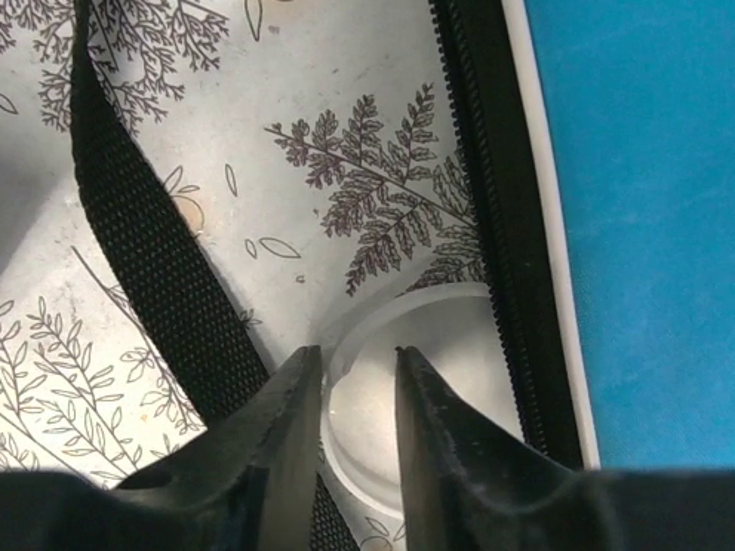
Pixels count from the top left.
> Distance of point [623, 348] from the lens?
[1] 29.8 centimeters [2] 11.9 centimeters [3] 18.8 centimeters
2
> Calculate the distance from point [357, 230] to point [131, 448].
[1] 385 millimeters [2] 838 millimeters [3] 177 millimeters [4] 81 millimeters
4
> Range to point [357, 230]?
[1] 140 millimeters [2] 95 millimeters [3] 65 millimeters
1
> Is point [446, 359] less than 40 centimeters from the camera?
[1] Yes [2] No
1
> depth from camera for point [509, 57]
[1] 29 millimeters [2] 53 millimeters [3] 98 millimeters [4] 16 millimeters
3
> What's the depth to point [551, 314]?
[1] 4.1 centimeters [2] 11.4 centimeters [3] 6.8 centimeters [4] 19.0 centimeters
2
